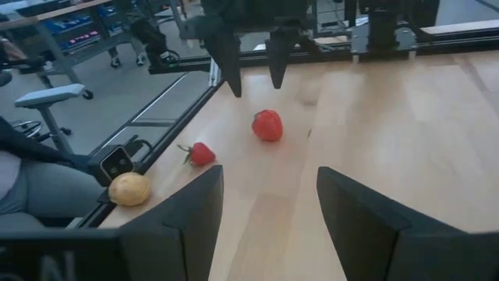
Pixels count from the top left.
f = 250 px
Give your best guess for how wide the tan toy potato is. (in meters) 0.052 m
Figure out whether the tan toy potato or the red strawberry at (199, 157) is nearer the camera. the tan toy potato
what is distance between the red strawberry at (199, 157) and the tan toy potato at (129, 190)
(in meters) 0.102 m
